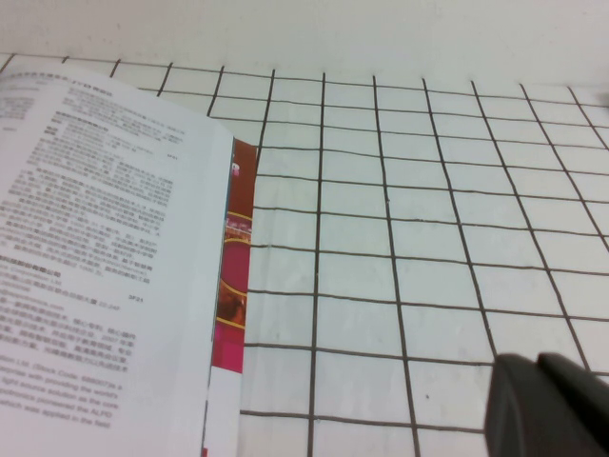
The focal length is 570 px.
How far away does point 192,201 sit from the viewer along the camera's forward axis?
0.36 metres

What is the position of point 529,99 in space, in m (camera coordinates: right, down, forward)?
(0.216, -0.136, 0.542)

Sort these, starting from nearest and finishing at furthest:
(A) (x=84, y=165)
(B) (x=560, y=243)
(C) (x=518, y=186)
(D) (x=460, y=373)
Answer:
(D) (x=460, y=373) → (A) (x=84, y=165) → (B) (x=560, y=243) → (C) (x=518, y=186)

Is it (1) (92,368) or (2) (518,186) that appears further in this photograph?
(2) (518,186)

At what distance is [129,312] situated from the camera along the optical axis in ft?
0.95

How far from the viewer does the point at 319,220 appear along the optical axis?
384 mm

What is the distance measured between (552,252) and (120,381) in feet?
0.91

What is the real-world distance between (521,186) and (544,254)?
0.257 feet

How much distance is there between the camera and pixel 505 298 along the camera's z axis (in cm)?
33.9

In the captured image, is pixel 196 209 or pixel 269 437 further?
pixel 196 209

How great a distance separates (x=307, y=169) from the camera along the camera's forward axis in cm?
42.9

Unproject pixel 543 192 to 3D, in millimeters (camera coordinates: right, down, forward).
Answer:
(181, -38, 427)

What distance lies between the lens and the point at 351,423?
26.8 centimetres

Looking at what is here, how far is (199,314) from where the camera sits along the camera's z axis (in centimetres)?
29.3

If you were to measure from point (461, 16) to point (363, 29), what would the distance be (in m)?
0.09

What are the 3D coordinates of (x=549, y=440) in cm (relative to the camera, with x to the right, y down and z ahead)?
(3.6, 2.8, 8.3)

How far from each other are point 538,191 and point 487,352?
174mm

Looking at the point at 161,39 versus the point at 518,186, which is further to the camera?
the point at 161,39

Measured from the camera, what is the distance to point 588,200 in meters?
0.42

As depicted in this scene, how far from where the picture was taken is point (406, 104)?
0.52 m

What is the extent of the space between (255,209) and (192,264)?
0.08m

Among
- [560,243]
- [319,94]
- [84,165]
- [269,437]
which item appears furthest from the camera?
[319,94]

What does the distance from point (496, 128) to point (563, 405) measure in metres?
0.45
